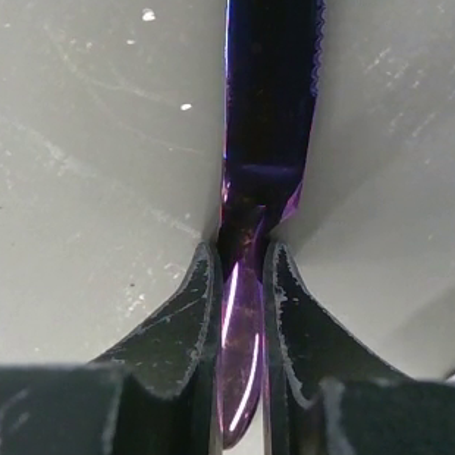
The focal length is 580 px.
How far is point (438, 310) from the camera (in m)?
0.16
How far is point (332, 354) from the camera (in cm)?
8.0
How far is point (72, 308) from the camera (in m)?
0.17
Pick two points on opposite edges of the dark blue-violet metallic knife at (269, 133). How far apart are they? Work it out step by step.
Real span ~ 1.8 cm
Edge pixels: (226, 131), (308, 135)
Span in pixels = sqrt((308 - 226)**2 + (135 - 131)**2) = 82 px
